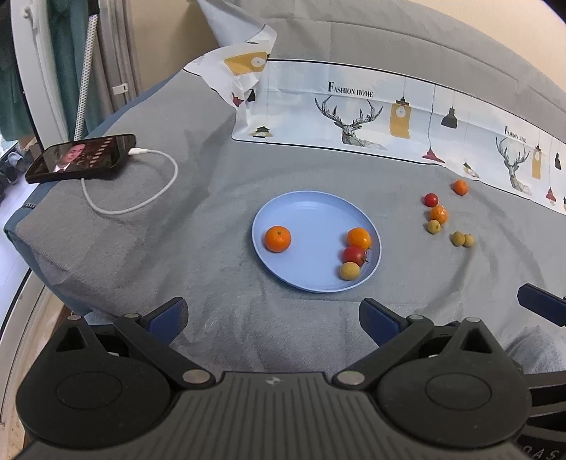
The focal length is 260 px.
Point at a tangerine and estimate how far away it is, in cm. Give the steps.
Pixel: (278, 239)
Edge pixels: (263, 239), (291, 239)
Apparent size = 291 - 263 = 28 px
Real size ≈ 4.1 cm
Distance from the camera = focal length * real size / apparent size = 260 * 4.1 / 28 = 38.1 cm
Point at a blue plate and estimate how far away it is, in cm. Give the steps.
Pixel: (283, 212)
Edge pixels: (252, 242), (380, 242)
Apparent size = 380 - 252 = 128 px
Real size ≈ 19.8 cm
Distance from the camera = focal length * real size / apparent size = 260 * 19.8 / 128 = 40.2 cm
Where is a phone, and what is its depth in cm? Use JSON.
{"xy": [80, 157], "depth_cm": 24.6}
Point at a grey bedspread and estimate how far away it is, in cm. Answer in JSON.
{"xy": [212, 230], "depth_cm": 40.8}
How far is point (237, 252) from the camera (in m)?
0.386
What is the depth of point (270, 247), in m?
0.377
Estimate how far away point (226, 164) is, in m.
0.523
